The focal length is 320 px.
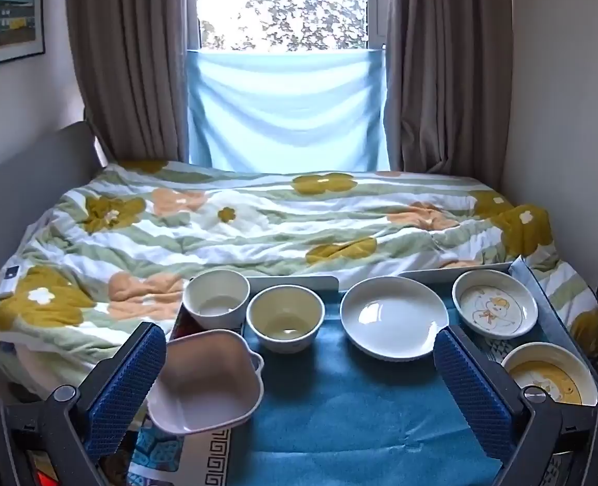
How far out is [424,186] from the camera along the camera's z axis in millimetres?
1339

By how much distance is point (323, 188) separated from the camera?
4.328 feet

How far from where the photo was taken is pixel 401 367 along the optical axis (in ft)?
1.465

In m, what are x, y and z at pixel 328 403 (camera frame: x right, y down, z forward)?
(0.040, 0.223, 0.407)

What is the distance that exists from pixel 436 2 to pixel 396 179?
3.116 ft

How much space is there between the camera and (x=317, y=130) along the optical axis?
1631 mm

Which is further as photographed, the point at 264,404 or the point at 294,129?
the point at 294,129

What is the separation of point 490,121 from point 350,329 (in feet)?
4.921

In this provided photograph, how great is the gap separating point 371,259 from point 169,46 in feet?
4.490

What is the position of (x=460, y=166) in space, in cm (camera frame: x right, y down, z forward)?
(88.1, -41.5, 155.6)

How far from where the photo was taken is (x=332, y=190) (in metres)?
1.311

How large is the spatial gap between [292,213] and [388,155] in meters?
0.765

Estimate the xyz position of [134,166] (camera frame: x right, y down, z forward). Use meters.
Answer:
(-0.828, -0.381, 1.427)

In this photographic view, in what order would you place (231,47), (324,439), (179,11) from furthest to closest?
(231,47)
(179,11)
(324,439)

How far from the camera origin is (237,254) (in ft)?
3.340

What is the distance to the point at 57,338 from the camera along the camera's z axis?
0.575 metres

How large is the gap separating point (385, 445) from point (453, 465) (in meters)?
0.100

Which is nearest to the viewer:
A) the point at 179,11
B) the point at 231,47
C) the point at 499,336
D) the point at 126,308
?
the point at 499,336

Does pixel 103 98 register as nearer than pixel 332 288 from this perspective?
No

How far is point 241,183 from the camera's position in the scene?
1.465 m

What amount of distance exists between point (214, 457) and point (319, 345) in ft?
0.785

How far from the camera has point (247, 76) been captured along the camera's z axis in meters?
1.483
